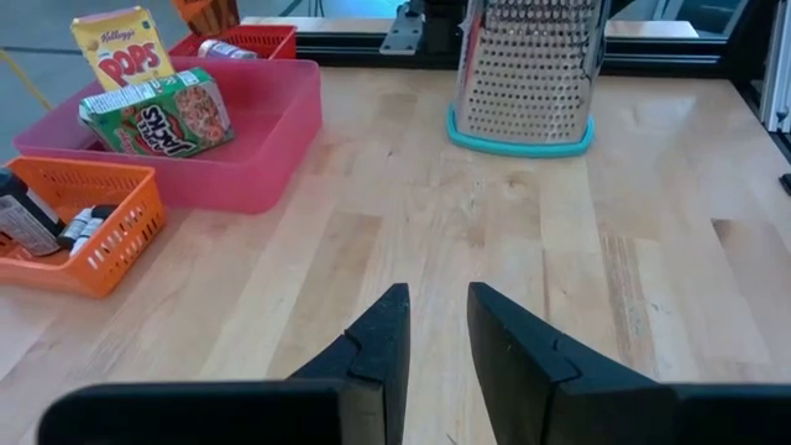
I need to move sideways to line up with the small bottle at (x=31, y=223), and the move is 31.8 centimeters left.
The distance between the lens and the small bottle at (x=31, y=223) is 33.2 centimeters.
